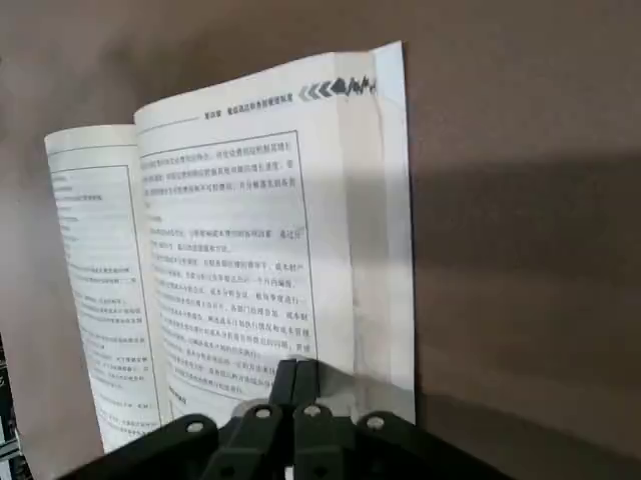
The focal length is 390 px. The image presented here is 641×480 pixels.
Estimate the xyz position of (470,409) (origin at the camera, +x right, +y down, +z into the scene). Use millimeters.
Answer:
(46, 52, 120)

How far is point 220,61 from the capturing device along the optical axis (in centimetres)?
18.3

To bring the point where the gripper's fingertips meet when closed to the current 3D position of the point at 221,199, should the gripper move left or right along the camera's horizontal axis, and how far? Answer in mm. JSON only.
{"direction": "left", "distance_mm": 34}

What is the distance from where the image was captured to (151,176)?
0.20m

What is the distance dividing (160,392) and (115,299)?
6.5cm

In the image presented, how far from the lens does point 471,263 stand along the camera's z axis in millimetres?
113

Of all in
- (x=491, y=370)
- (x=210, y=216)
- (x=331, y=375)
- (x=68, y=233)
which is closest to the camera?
(x=491, y=370)

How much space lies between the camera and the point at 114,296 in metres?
0.24

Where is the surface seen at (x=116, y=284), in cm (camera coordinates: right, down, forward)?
(-12.8, 2.7, 24.0)

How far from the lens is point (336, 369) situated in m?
0.14

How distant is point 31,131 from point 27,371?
0.60 m

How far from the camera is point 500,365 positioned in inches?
4.39

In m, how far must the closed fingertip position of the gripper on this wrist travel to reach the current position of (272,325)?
0.02

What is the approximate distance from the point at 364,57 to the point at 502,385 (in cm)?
10.9

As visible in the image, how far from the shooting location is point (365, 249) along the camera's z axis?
131mm

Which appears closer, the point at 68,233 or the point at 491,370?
the point at 491,370

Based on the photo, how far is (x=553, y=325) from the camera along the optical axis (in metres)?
0.10

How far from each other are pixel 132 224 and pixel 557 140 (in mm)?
219

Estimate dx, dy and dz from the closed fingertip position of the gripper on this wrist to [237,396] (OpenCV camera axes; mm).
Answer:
(-31, 18, 25)

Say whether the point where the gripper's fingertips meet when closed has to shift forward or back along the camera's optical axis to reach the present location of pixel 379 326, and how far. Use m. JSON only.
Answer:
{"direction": "back", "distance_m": 0.021}

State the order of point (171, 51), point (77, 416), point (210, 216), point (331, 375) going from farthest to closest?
point (77, 416) → point (171, 51) → point (210, 216) → point (331, 375)

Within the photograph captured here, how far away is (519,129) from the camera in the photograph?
0.10 m

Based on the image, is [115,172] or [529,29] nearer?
[529,29]

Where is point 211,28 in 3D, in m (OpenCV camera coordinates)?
(-0.053, -0.102, 0.184)

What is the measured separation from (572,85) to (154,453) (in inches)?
5.17

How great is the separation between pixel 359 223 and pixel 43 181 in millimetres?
492

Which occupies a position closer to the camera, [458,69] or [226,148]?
[458,69]
